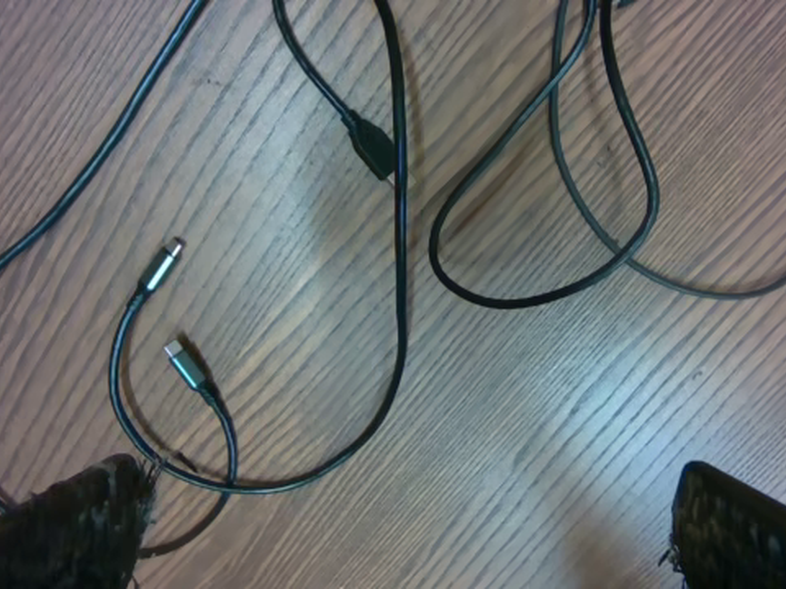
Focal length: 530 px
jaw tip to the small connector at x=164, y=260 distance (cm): 23
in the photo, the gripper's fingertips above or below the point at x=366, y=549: above
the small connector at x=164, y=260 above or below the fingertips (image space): above
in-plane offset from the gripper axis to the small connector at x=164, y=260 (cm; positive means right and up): [-13, -3]
